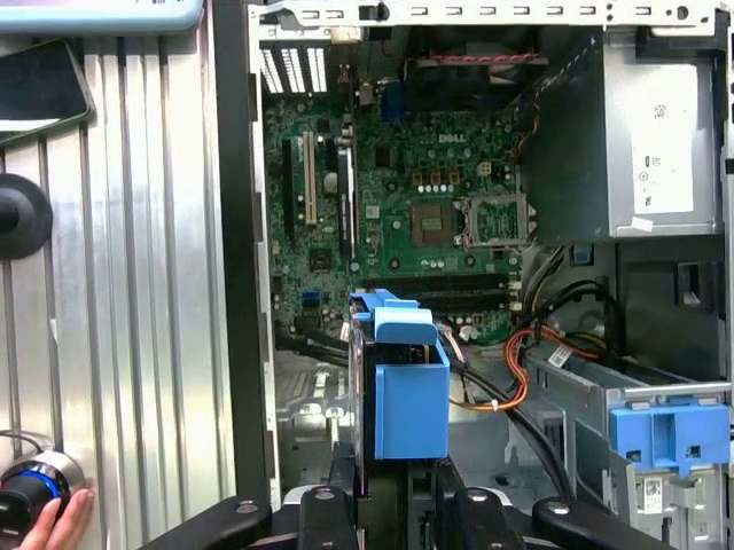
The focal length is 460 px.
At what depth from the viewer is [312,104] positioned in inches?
17.12

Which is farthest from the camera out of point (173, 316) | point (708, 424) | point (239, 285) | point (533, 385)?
point (173, 316)

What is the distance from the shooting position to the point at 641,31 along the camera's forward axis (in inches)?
11.79

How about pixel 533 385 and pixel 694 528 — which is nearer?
pixel 694 528

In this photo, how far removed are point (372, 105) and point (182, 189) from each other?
20.3 cm

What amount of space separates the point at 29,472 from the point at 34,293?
0.169m

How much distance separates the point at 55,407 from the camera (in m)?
0.446

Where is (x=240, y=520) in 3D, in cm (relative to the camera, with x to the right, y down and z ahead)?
(-2.7, 5.2, 9.7)

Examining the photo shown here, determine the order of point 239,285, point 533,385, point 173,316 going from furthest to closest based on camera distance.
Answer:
point 173,316
point 533,385
point 239,285

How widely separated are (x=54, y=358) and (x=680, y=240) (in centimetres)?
58.8

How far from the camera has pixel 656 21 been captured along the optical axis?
293 mm

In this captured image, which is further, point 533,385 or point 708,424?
point 533,385

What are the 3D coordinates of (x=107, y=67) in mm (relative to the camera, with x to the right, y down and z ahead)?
(-255, -209, 439)

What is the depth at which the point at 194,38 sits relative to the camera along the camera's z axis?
1.451 feet

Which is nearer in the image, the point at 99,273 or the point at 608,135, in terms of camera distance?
the point at 608,135

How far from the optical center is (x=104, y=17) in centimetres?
41.2

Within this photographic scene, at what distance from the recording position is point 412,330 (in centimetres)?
12.3

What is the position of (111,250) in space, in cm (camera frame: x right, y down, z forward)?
(-25.2, -2.9, 44.3)

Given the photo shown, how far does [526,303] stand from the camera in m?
0.445

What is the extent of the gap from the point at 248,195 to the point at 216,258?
7.38 inches

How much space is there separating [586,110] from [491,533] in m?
0.330

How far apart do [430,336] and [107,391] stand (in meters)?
0.435

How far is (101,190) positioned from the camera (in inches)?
17.38
